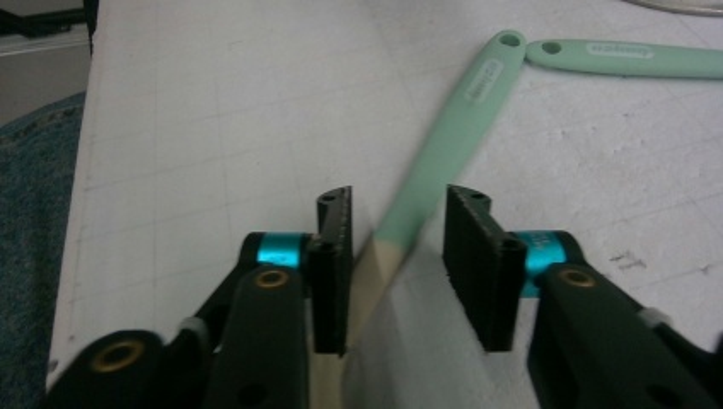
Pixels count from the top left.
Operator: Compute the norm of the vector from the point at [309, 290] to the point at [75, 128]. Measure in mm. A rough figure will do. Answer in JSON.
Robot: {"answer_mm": 208}
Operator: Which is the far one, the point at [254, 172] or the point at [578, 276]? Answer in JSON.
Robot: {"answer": "point at [254, 172]"}
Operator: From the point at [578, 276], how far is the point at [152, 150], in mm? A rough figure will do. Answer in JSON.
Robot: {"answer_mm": 135}
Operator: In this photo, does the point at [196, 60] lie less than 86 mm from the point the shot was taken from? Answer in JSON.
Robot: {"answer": false}
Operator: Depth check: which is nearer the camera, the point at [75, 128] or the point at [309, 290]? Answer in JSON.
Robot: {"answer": "point at [309, 290]"}
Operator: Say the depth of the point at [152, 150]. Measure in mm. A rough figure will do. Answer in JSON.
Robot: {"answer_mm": 132}
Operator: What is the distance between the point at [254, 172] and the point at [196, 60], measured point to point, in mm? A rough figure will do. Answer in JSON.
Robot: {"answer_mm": 66}
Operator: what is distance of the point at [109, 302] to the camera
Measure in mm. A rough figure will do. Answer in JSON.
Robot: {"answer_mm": 106}
